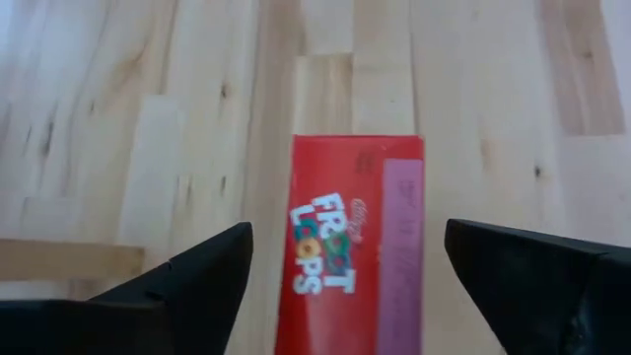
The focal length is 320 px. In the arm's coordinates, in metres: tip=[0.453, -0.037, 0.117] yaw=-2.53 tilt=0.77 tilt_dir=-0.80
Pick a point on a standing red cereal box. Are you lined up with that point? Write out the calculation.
Standing red cereal box: pixel (355, 242)
Where the gripper would land if lowered straight down: (348, 236)
Error right in the image ≈ 0.003 m
Error up in the image ≈ -0.006 m
Image right, in the arm's axes = (cos(yaw), sin(yaw)) = (cos(-2.53), sin(-2.53)) = (-0.819, -0.574)
Image up, in the arm's axes = (-sin(yaw), cos(yaw)) = (0.574, -0.819)
Move = error right * image right + error up * image up = 0.003 * (-0.819, -0.574) + (-0.006) * (0.574, -0.819) = (-0.006, 0.003) m
New position = tip + move = (0.453, -0.037) + (-0.006, 0.003) = (0.447, -0.034) m
Length of the move = sqrt((-0.006)^2 + 0.003^2) = 0.007 m
Lined up (within 0.02 m)? 0.007 < 0.02, so yes
